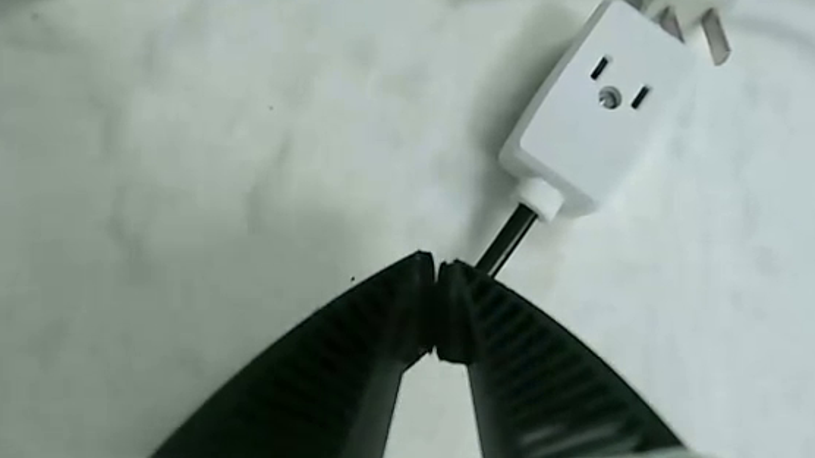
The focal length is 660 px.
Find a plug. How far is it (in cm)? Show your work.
Pixel: (616, 85)
Opposite edges: (531, 207), (657, 28)
Apparent size = sqrt((657 - 531)**2 + (207 - 28)**2) = 219 px
Real size ~ 5.5 cm
Depth = focal length * real size / apparent size = 660 * 5.5 / 219 = 16.6 cm
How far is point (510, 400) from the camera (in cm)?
9.3
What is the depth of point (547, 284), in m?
0.170
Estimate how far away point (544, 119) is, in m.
0.159
